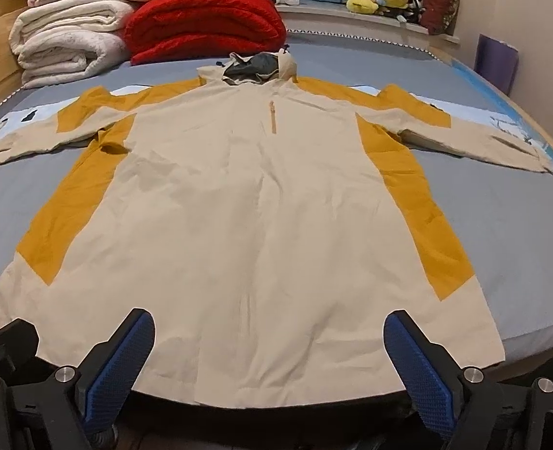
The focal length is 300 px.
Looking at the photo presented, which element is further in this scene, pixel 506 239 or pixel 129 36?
pixel 129 36

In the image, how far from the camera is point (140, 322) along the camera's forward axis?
9.7cm

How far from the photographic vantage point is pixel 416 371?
0.264ft

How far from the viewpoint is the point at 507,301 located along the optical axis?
0.295 m

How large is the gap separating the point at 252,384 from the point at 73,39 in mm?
1214

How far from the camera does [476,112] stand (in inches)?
28.57

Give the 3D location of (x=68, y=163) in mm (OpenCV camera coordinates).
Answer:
(-412, -124, 480)

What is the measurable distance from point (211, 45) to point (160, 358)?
3.263 ft

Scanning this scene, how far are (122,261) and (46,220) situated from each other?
0.169 meters

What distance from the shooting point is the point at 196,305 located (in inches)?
11.04

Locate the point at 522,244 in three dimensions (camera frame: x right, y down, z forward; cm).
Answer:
(40.3, 3.1, 36.4)

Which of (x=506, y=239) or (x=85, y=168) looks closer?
(x=506, y=239)

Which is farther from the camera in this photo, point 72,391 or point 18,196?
point 18,196

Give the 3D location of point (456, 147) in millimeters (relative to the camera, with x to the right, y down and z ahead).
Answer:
(378, -161, 529)

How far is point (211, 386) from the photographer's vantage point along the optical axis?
227 millimetres

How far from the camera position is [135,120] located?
53.5 centimetres

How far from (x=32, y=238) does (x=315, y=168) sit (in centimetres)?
43.2

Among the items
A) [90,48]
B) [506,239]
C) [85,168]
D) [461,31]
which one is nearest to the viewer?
[506,239]

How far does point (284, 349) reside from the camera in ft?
0.835

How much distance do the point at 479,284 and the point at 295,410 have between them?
253 millimetres

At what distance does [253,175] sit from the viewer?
1.369 ft

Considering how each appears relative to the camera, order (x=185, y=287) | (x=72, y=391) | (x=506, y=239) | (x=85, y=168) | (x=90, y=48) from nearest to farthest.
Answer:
(x=72, y=391) → (x=185, y=287) → (x=506, y=239) → (x=85, y=168) → (x=90, y=48)

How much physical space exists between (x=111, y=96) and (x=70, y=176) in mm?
326
